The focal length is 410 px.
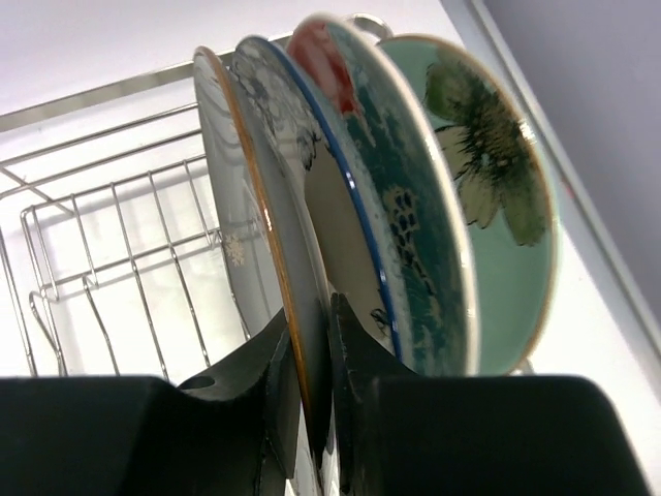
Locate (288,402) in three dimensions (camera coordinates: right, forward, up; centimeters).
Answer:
(-1.0, 9.6, -3.6)

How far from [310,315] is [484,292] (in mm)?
118

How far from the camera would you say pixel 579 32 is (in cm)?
32.9

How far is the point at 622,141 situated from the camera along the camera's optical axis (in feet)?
1.100

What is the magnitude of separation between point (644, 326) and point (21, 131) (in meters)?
0.576

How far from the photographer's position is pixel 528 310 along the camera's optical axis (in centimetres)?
17.5

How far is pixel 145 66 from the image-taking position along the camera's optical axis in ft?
1.193

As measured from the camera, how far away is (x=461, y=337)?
137 mm

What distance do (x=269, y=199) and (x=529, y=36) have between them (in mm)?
383

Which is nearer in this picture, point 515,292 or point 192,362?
point 515,292

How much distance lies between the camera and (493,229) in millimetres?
195

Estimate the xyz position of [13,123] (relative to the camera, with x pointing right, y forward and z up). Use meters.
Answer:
(-0.190, 0.241, 0.076)

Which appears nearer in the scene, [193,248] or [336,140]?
[336,140]

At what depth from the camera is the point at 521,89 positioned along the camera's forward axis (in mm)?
390

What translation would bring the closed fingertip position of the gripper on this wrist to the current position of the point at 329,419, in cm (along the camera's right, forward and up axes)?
(0.4, -3.6, -2.7)

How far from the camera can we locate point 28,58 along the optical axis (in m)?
0.357

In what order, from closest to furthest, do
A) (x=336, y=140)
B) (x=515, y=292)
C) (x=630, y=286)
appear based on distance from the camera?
(x=336, y=140), (x=515, y=292), (x=630, y=286)

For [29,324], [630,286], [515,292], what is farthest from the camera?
[630,286]

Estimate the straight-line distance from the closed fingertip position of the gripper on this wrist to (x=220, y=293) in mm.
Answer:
205

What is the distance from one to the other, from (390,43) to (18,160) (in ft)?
0.974

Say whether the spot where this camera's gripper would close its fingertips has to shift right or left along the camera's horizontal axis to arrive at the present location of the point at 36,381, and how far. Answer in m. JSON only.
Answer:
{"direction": "left", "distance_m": 0.020}

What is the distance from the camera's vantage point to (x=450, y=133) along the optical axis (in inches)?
8.02

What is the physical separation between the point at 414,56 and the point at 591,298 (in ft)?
0.907

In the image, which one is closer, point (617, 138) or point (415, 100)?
point (415, 100)

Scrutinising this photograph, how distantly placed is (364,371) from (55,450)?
57mm

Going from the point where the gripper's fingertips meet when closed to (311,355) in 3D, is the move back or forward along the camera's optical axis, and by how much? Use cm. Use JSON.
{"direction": "back", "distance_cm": 3.9}

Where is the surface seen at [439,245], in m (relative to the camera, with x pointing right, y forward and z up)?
(0.036, 0.137, 0.002)
